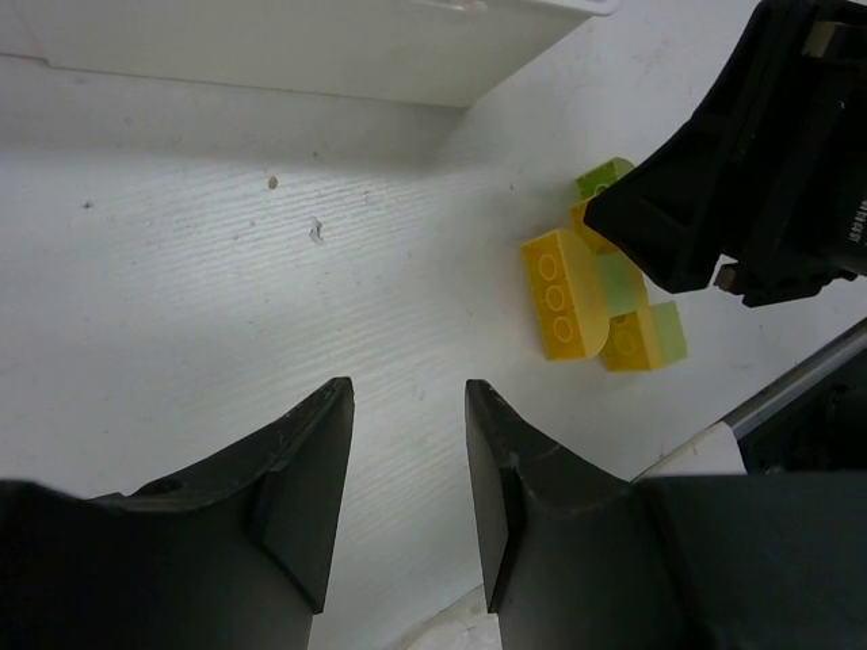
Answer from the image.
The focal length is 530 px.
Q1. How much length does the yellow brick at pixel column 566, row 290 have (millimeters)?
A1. 61 millimeters end to end.

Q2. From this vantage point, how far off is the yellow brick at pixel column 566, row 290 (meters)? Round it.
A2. Looks like 0.25 meters.

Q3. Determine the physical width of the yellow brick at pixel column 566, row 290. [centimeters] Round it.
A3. Around 4 centimeters across.

